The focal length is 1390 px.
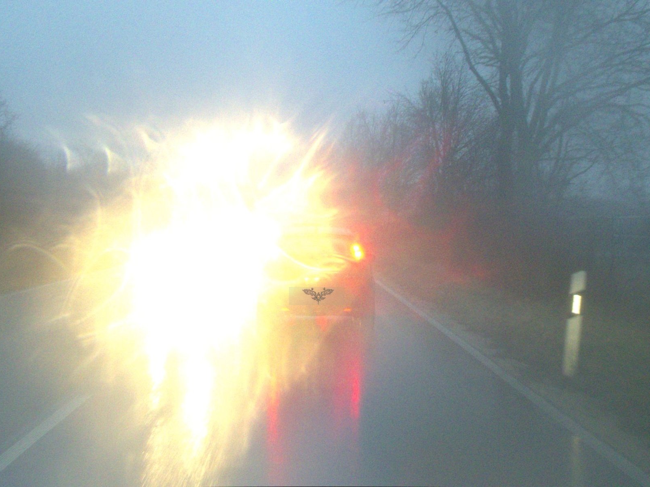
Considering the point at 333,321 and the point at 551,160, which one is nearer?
the point at 333,321

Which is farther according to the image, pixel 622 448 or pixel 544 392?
pixel 544 392

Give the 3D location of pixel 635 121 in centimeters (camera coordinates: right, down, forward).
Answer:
(623, -244, 2800)

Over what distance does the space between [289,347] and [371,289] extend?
134cm

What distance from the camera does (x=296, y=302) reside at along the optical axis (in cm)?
1850

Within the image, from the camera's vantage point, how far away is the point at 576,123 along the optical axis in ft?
100

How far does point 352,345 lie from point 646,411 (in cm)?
759

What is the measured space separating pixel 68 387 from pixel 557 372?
15.8 ft

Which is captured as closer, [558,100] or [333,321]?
[333,321]

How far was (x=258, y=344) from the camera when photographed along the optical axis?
1839 cm

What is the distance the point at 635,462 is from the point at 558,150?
69.8 ft

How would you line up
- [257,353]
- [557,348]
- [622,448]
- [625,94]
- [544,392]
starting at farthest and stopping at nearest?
[625,94] → [257,353] → [557,348] → [544,392] → [622,448]

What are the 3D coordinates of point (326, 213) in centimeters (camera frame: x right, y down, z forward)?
(2, -40, 1867)

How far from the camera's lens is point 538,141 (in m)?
30.5

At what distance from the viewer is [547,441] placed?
13.8 meters

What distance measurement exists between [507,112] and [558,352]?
77.0 feet

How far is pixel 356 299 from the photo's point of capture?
60.8ft

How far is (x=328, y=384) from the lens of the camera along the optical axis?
1845 cm

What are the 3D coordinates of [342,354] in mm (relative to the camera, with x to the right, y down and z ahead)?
(235, 1464, 18515)

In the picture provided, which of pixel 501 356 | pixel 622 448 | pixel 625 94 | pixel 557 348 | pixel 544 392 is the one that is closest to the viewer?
pixel 622 448

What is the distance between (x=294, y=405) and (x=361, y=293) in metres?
1.72

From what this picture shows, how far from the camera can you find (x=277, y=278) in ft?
60.7

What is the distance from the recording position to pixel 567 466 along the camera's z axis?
13.8 meters
